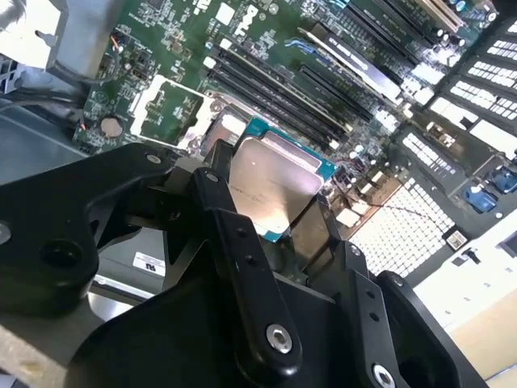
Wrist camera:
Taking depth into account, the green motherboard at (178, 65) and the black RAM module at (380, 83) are 6.9 inches apart.
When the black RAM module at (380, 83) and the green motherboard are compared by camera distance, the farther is the green motherboard.
